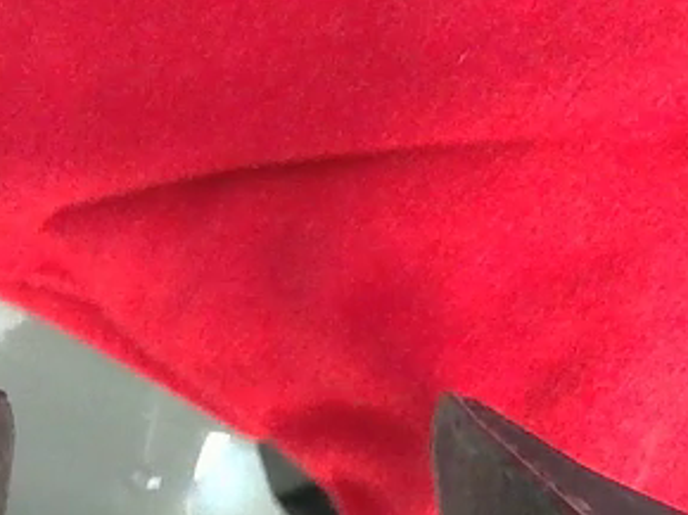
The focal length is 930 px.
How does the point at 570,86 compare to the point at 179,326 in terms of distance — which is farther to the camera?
the point at 179,326

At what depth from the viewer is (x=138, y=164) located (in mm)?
166

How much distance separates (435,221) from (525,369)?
0.032 meters

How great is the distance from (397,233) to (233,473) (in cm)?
10.3

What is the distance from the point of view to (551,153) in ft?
0.531

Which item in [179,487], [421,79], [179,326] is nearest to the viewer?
[421,79]

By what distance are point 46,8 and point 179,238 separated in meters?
0.048

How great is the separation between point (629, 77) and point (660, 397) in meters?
0.058

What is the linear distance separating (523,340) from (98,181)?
0.082 meters

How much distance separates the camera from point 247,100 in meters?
0.159

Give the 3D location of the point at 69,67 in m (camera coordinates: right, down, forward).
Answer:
(-0.049, -0.034, 0.163)

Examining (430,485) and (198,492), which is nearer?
(430,485)

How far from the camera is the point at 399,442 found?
0.562 feet

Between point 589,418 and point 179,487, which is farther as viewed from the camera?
point 179,487

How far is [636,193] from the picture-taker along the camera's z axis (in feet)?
0.537

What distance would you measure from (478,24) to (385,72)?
0.64 inches

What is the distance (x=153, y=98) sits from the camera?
162 millimetres

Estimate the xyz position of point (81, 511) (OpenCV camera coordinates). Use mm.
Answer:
(-71, 68, 242)

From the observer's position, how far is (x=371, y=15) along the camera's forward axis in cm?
15.5

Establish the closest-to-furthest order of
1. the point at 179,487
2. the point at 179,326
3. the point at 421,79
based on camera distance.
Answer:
the point at 421,79, the point at 179,326, the point at 179,487

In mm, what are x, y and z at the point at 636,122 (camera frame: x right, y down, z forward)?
(47, -22, 159)

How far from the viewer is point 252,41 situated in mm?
157

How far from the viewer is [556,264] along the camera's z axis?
16.8cm
